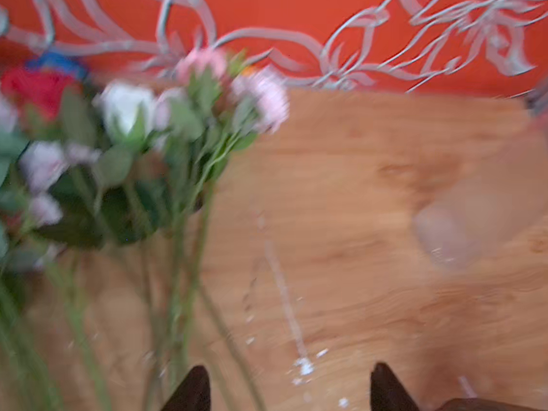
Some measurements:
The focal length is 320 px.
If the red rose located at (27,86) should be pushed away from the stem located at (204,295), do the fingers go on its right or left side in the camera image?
Right
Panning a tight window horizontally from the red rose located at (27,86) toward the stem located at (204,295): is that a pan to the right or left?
Right
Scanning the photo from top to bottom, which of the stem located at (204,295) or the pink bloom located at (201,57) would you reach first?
The pink bloom
